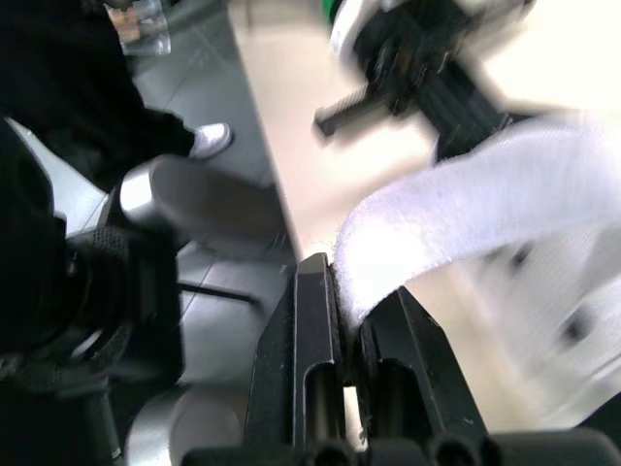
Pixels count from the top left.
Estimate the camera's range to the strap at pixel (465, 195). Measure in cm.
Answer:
6.8 cm
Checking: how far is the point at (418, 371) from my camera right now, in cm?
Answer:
6.1 cm
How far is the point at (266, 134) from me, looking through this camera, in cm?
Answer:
24.8 cm
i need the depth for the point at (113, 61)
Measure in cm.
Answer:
79.3 cm
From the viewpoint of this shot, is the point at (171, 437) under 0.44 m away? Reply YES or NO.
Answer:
YES
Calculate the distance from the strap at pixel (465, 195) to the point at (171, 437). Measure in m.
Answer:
0.287 m
